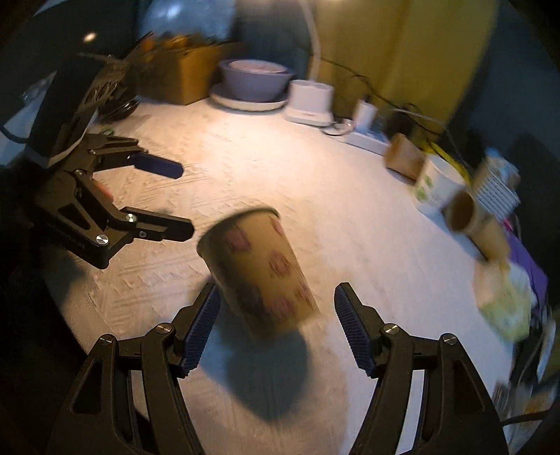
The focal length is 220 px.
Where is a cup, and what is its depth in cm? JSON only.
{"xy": [247, 253], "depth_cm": 13.0}
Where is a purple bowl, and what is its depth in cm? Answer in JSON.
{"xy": [257, 87], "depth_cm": 35.9}
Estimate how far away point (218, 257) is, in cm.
13.3
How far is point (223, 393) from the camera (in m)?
0.127
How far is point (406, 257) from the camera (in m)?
0.233
